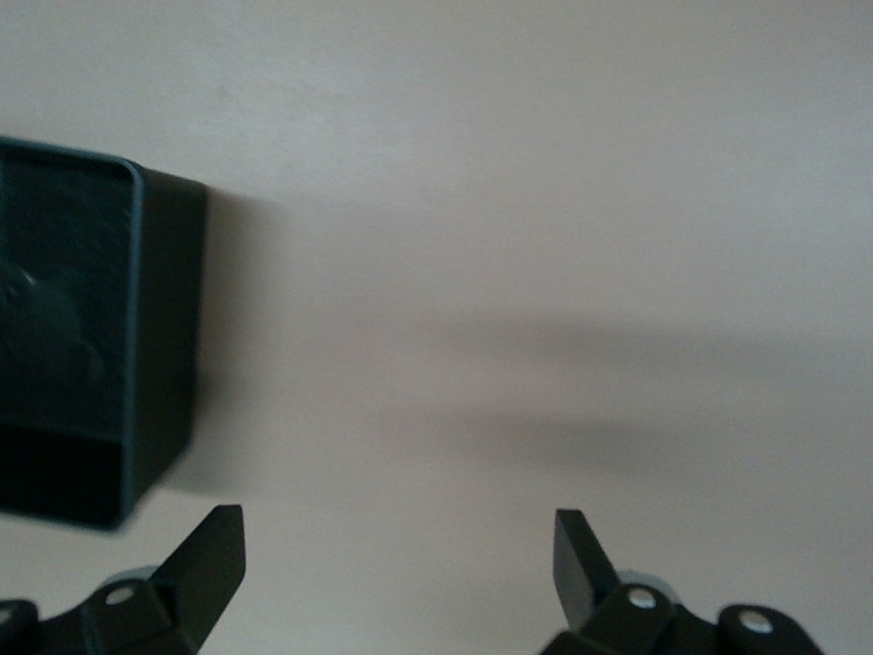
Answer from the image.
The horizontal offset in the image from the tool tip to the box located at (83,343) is 27.0 centimeters left.
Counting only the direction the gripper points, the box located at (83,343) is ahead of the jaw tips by 25.9 centimeters.
